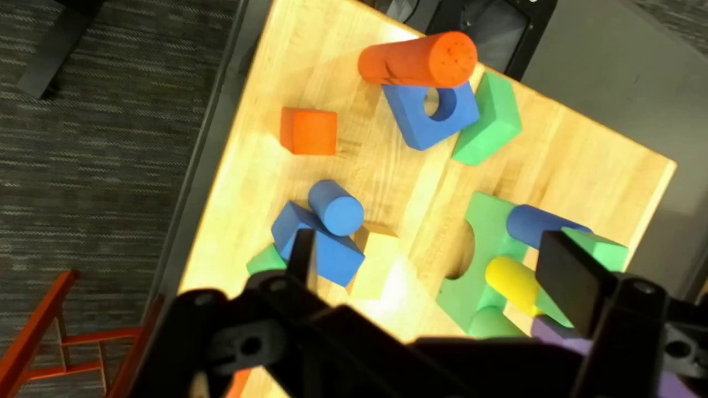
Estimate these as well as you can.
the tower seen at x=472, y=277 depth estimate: 46.1 cm
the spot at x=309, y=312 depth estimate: 9.9 cm
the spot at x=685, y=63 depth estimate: 150.9 cm
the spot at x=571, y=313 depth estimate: 13.6 cm
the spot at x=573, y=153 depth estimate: 52.5 cm
